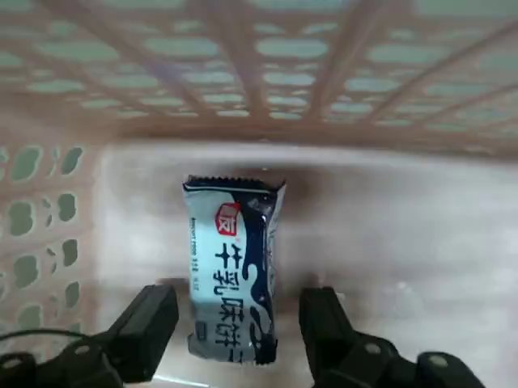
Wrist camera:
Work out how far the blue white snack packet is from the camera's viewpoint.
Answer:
14.2 cm
